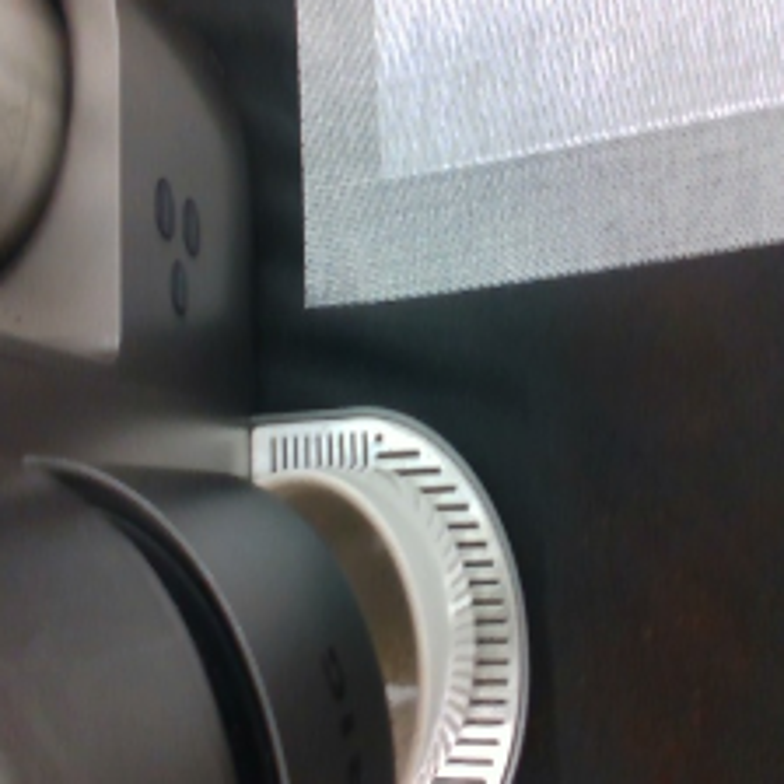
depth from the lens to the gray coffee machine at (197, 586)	14.3 centimetres.
